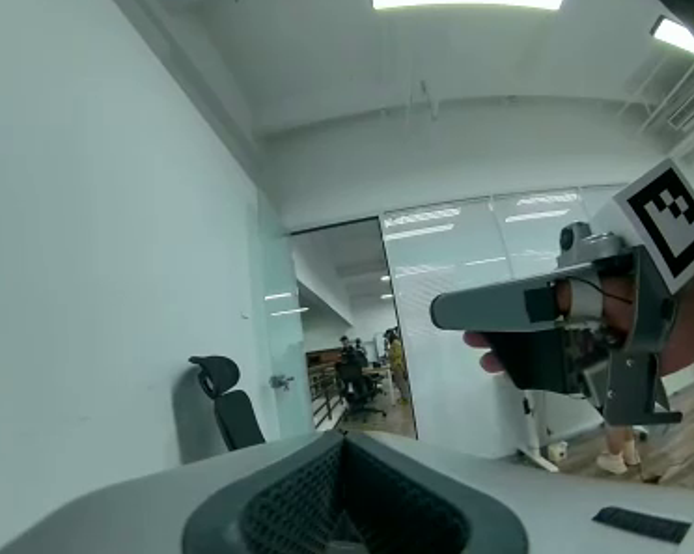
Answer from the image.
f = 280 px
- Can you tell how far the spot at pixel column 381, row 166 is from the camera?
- That's 299.1 centimetres.
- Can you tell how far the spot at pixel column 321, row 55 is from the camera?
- That's 231.4 centimetres.
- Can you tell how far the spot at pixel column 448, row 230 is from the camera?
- That's 281.0 centimetres.
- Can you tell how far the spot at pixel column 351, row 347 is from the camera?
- That's 470.4 centimetres.
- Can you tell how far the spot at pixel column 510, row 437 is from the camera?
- That's 216.1 centimetres.
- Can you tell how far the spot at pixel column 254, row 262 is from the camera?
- That's 200.8 centimetres.
